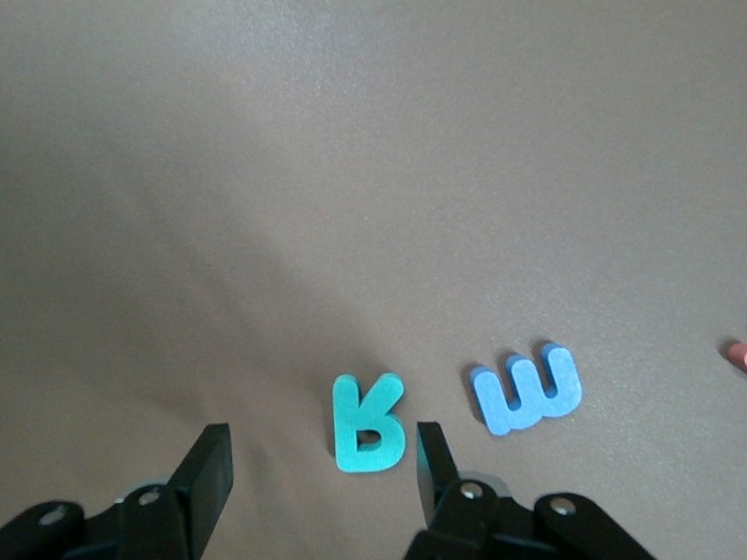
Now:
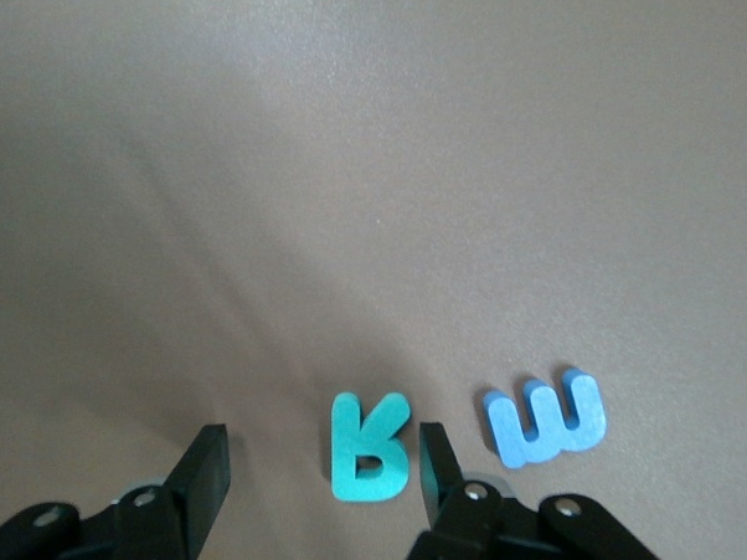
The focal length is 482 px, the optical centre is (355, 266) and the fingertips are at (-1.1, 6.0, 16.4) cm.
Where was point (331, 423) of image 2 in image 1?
[333, 402]
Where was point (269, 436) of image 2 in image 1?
[275, 416]
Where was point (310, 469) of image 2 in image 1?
[315, 445]
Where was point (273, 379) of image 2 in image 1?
[275, 364]
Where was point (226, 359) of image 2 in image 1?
[227, 347]
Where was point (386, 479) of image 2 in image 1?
[385, 451]
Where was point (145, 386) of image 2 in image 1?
[150, 374]
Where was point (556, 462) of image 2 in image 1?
[539, 428]
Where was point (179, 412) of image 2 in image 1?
[181, 396]
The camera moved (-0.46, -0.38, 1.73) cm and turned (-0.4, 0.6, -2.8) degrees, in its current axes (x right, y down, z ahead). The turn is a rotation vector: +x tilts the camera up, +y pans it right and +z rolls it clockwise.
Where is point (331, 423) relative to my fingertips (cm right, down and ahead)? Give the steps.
Match in image 1: (333, 402)
Lens distortion: small
Without the rotation = (333, 402) rotated by (0.4, -0.6, 2.8) degrees = (321, 397)
Disparity in y = 397 - 423 = -26 px
Pixels from centre = 397 - 266 = 131 px
Depth = (focal length * move down - pixels from centre * move ahead) / disparity = (482 * (-0.38) - 131 * 1.73) / (-26) = (-183.16 - 226.63) / (-26) = -409.79 / (-26) = 15.8 cm
Right of the camera = (x - centre x) * depth / focal length = (331 - 355) * 15.8 / 482 = -0.8 cm
Down from the camera = (y - centre y) * depth / focal length = (423 - 266) * 15.8 / 482 = 5.1 cm
From the fingertips = (right, down, depth) - fingertips = (-0.8, 5.1, 15.8) - (-1.1, 6.0, 16.4) = (0.3, -0.9, -0.6) cm
Between the fingers? yes
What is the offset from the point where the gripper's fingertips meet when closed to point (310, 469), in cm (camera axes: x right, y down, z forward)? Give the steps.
Match in image 1: (315, 445)
Lens distortion: small
Without the rotation = (315, 445) rotated by (0.4, -0.6, 2.8) degrees = (301, 439)
Disparity in y = 439 - 469 = -30 px
Pixels from centre = 439 - 266 = 173 px
Depth = (focal length * move down - pixels from centre * move ahead) / disparity = (482 * (-0.38) - 173 * 1.73) / (-30) = (-183.16 - 299.29) / (-30) = -482.45 / (-30) = 16.1 cm
Right of the camera = (x - centre x) * depth / focal length = (310 - 355) * 16.1 / 482 = -1.5 cm
Down from the camera = (y - centre y) * depth / focal length = (469 - 266) * 16.1 / 482 = 6.8 cm
From the fingertips = (right, down, depth) - fingertips = (-1.5, 6.8, 16.1) - (-1.1, 6.0, 16.4) = (-0.4, 0.8, -0.3) cm
Between the fingers? yes
